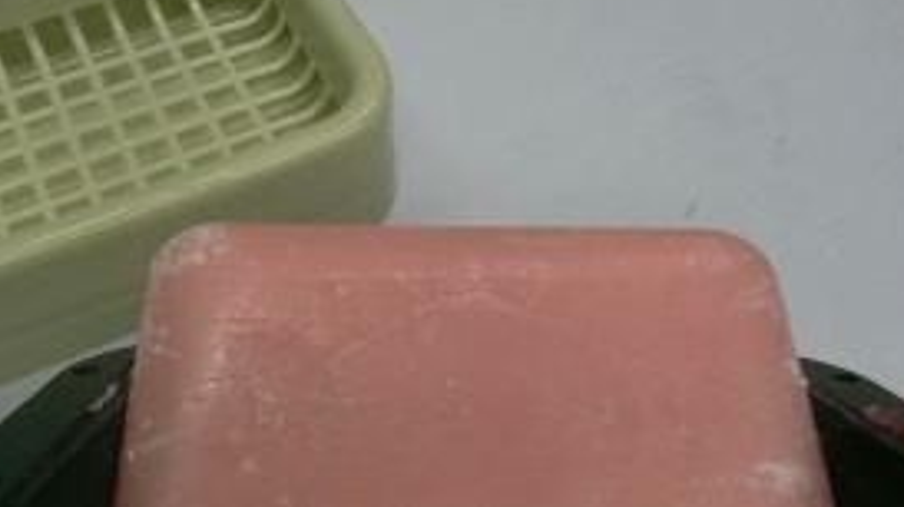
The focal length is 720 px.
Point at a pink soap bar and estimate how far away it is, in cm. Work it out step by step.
Location: (475, 488)
Edge pixels: (124, 458), (819, 458)
Apparent size = 819 - 124 = 695 px
True size ~ 7.0 cm
Distance = focal length * true size / apparent size = 720 * 7.0 / 695 = 7.3 cm
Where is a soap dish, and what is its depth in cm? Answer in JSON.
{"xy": [41, 104], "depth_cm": 16.7}
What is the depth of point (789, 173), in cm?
18.0
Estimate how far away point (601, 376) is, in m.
0.074
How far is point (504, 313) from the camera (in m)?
0.076
